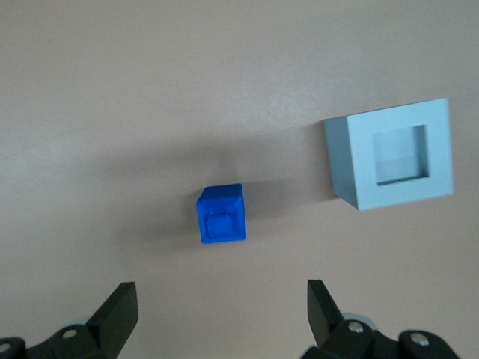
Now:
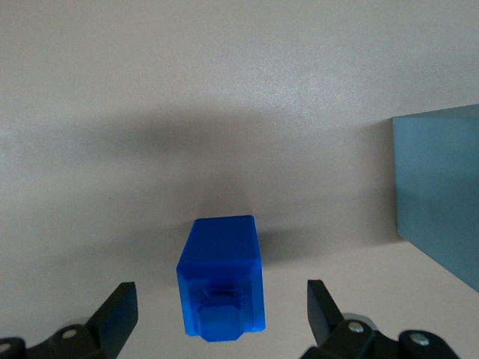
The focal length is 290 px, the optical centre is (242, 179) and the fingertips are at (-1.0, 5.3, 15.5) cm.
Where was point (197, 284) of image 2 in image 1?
[207, 211]
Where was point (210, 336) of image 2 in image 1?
[215, 233]
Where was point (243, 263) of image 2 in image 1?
[232, 199]
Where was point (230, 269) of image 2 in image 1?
[225, 202]
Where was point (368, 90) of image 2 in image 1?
[307, 103]
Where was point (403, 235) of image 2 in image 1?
[338, 194]
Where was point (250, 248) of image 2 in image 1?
[236, 193]
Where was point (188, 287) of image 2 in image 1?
[202, 213]
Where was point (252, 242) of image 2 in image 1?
[239, 192]
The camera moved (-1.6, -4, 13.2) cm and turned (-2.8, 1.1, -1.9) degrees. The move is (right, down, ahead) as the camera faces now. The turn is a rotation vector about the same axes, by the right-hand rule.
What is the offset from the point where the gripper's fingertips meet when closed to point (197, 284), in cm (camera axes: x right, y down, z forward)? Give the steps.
Same point in image 1: (207, 211)
Lens distortion: small
Corrected for the turn = (207, 211) rotated by (2.8, -1.1, 1.9) degrees = (201, 196)
Parallax in y = 196 − 284 = -88 px
Pixels from centre = 196 − 179 = 17 px
Depth = (focal length × move down − pixels from centre × move ahead) / parallax = (290 × (-4) − 17 × 13.2) / (-88) = (-1160 − 224.4) / (-88) = -1384.4 / (-88) = 15.7 cm
Right of the camera = (x − centre x) × depth / focal length = (197 − 242) × 15.7 / 290 = -2.4 cm
Down from the camera = (y − centre y) × depth / focal length = (284 − 179) × 15.7 / 290 = 5.7 cm
Offset = (right, down, depth) − fingertips = (-2.4, 5.7, 15.7) − (-1.0, 5.3, 15.5) = (-1.4, 0.4, 0.2) cm
Between the fingers? yes
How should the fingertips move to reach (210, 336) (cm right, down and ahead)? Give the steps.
Same point in image 1: (215, 233)
Lens distortion: small
Corrected for the turn = (215, 233) rotated by (2.8, -1.1, 1.9) degrees = (208, 218)
Parallax in y = 218 − 336 = -118 px
Pixels from centre = 218 − 179 = 39 px
Depth = (focal length × move down − pixels from centre × move ahead) / parallax = (290 × (-4) − 39 × 13.2) / (-118) = (-1160 − 514.8) / (-118) = -1674.8 / (-118) = 14.2 cm
Right of the camera = (x − centre x) × depth / focal length = (210 − 242) × 14.2 / 290 = -1.6 cm
Down from the camera = (y − centre y) × depth / focal length = (336 − 179) × 14.2 / 290 = 7.7 cm
Offset = (right, down, depth) − fingertips = (-1.6, 7.7, 14.2) − (-1.0, 5.3, 15.5) = (-0.6, 2.4, -1.3) cm
Between the fingers? no
